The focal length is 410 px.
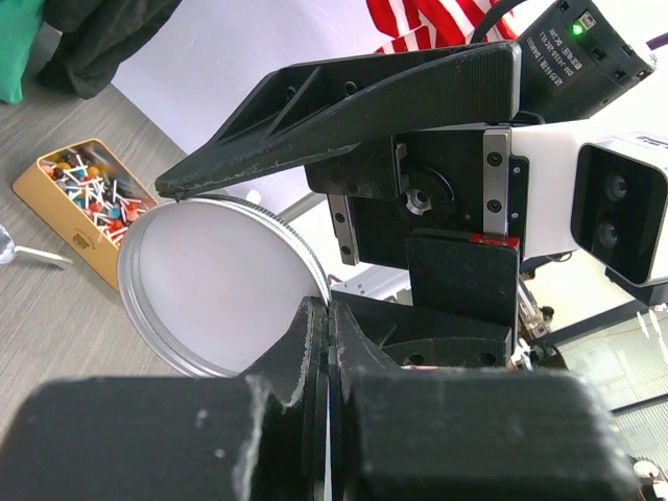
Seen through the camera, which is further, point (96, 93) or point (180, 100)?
point (180, 100)

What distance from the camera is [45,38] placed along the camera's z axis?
59.1 centimetres

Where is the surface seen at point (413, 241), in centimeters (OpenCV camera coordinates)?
(3.7, -0.5, 19.3)

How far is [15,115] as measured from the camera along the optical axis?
0.50 m

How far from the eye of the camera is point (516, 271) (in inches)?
6.81

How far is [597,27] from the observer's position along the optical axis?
0.18 m

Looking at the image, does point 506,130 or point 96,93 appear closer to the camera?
point 506,130

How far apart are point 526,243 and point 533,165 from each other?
0.04 meters

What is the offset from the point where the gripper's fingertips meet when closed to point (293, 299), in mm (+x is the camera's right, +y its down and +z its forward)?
(-12, -1, 2)

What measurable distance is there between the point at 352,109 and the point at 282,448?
4.44 inches

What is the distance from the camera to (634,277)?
0.14 m

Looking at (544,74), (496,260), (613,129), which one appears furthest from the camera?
(544,74)

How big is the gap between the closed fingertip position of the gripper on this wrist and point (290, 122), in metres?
0.07

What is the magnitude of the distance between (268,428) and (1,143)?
59.2 cm

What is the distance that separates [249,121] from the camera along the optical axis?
0.16 m

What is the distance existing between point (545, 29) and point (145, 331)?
228 mm

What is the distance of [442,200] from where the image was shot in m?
0.19

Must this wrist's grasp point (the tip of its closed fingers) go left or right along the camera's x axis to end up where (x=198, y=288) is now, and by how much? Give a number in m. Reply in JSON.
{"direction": "left", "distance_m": 0.051}

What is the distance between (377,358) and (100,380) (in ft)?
0.20

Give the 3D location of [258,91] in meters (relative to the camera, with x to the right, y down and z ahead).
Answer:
(-0.030, -0.063, 0.159)

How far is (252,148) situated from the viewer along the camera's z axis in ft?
0.46

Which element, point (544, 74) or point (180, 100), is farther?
point (180, 100)

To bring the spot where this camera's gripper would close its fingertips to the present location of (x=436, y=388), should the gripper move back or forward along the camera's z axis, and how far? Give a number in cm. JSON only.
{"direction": "back", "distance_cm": 11.6}

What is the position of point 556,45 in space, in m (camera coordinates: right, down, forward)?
(0.104, -0.097, 0.190)

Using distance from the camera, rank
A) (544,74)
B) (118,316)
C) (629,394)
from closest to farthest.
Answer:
(544,74)
(118,316)
(629,394)

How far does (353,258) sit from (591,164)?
0.387ft

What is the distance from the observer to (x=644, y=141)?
0.14 meters
